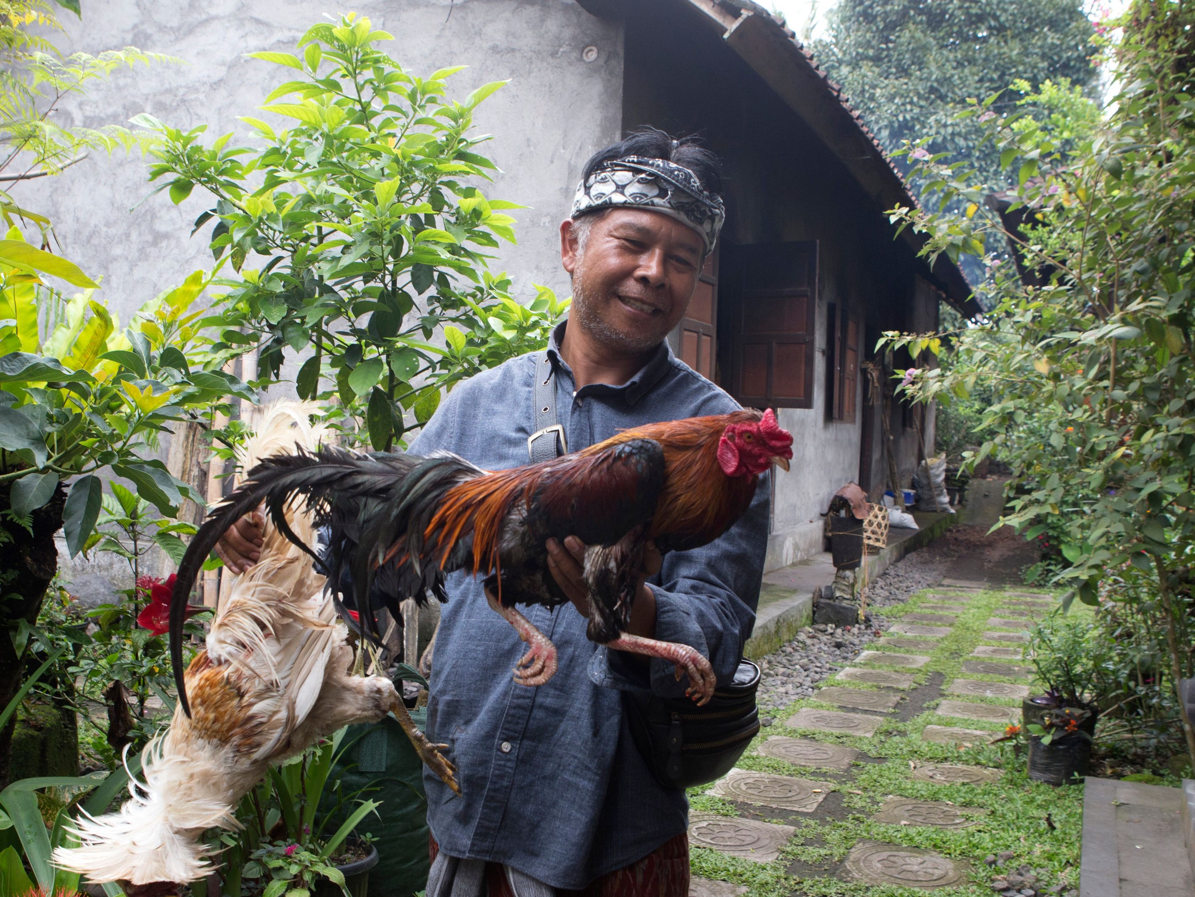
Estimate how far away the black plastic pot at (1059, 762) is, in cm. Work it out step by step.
Opposite edges: (1028, 759), (1089, 759)
True size ≈ 31.1 cm
Size in the image = 1089 - 1028 = 61 px
Focal length ≈ 970 px
Depth = focal length · true size / size in the image = 970 · 31.1 / 61 = 494.5 cm
